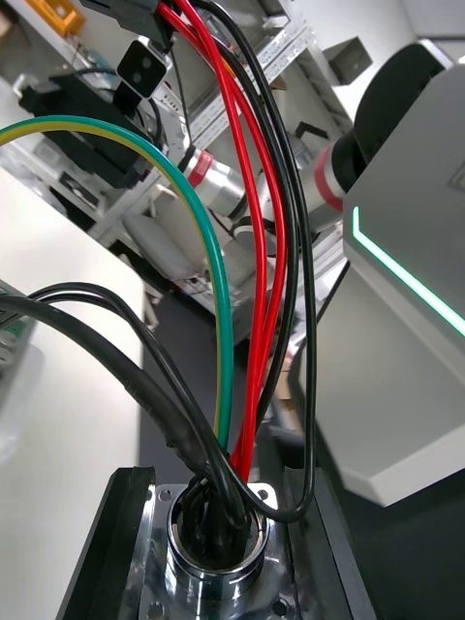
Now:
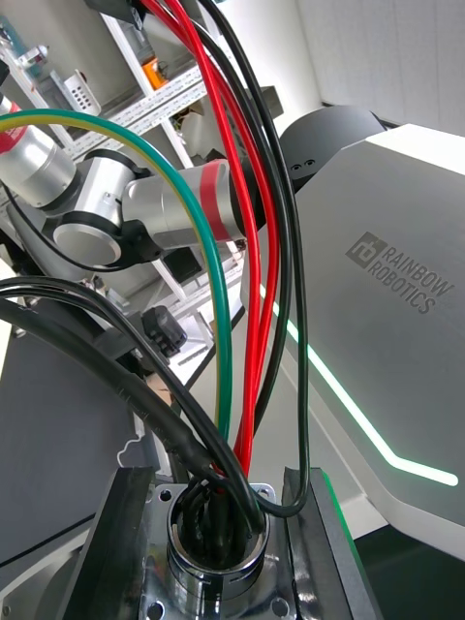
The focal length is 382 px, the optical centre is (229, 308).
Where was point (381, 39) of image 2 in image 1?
out of view
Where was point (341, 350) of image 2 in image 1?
[450, 278]
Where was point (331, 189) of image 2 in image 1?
[424, 124]
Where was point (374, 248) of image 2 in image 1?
out of view
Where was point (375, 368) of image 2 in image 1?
out of view
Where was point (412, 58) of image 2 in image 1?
out of view
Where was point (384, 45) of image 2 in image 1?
out of view
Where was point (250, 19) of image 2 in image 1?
out of view
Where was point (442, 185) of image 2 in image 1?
out of view
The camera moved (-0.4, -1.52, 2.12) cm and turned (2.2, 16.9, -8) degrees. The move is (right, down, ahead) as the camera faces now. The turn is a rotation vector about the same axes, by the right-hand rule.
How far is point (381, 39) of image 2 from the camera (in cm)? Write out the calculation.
Same point in image 1: out of view, so can't triangulate
Estimated depth ≈ 256.8 cm
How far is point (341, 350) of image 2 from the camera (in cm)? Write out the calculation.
Same point in image 1: (450, 278)
Lens distortion: small
Corrected for the turn = (450, 278) rotated by (-2.2, -16.9, 8) degrees = (319, 316)
Parallax in y = 316 − 350 = -34 px
Pixels from centre = 316 − 308 = 8 px
Depth = (focal length × move down − pixels from centre × move ahead) / parallax = (382 × (-1.52) − 8 × 2.12) / (-34) = (-580.64 − 16.96) / (-34) = -597.6 / (-34) = 17.6 cm
